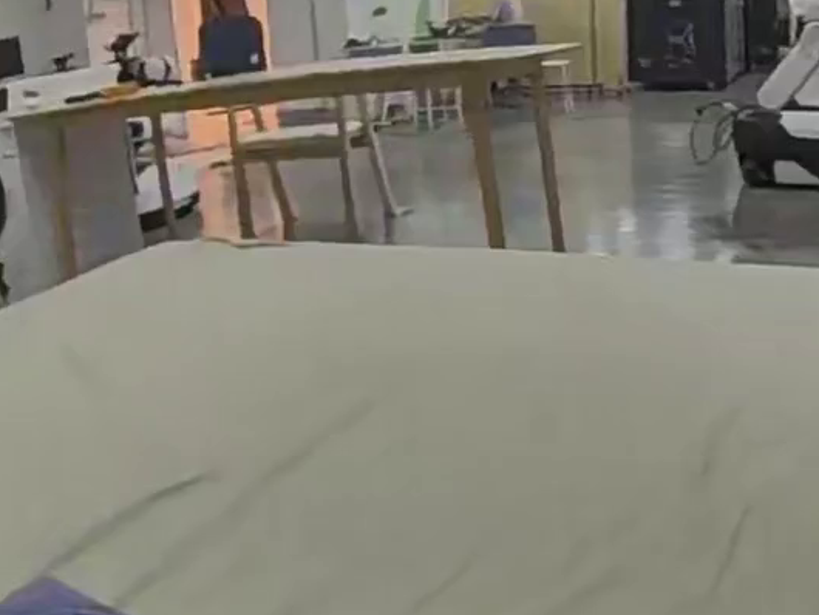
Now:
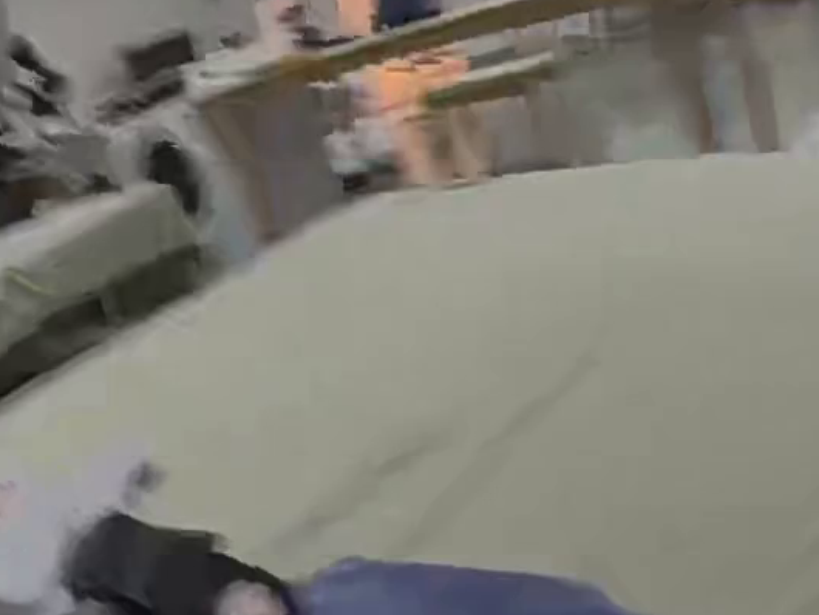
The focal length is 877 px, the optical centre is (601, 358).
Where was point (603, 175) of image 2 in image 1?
[394, 254]
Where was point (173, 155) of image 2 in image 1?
out of view
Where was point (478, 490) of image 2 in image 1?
[236, 524]
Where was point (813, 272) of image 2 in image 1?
[559, 363]
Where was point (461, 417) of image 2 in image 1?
[228, 459]
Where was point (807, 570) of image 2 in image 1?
[506, 611]
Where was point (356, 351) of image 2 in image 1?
[140, 389]
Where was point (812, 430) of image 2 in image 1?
[530, 498]
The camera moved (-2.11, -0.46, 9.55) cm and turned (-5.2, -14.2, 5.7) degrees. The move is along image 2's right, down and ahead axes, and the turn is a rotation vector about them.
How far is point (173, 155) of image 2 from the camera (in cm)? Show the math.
In image 1: out of view, so can't triangulate
Estimated depth ≈ 282.3 cm
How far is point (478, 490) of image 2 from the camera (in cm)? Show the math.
In image 1: (236, 524)
Lens distortion: too large to triangulate
Estimated depth ≈ 60.5 cm
